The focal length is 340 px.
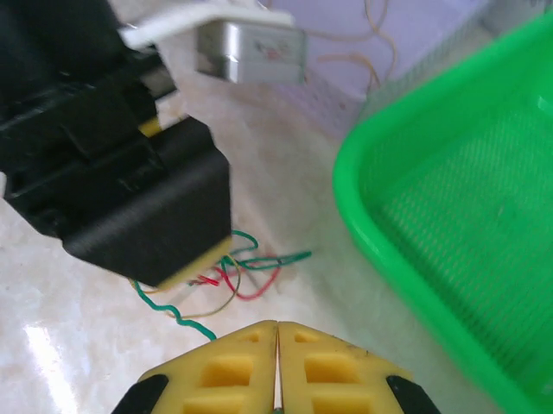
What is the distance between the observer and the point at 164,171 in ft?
0.37

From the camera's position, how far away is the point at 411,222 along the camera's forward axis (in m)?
0.33

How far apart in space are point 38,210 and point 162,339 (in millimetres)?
198

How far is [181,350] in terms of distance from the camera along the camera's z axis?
0.873 ft

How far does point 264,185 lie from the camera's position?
33.2cm

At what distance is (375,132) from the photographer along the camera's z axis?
9.83 inches

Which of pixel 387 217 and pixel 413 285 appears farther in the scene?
pixel 387 217

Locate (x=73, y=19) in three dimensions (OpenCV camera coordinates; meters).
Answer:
(-0.062, -0.059, 0.103)

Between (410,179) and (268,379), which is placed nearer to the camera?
(268,379)

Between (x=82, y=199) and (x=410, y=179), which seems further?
(x=410, y=179)

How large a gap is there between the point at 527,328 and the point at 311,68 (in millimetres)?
293

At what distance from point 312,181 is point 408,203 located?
97 mm

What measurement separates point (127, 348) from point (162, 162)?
0.21 m

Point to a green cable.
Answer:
(192, 324)

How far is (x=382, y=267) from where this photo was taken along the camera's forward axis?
0.21m

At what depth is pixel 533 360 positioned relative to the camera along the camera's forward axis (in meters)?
0.28

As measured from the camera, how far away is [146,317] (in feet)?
0.90

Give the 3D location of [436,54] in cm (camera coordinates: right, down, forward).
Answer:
(17.1, -16.7, 36.0)
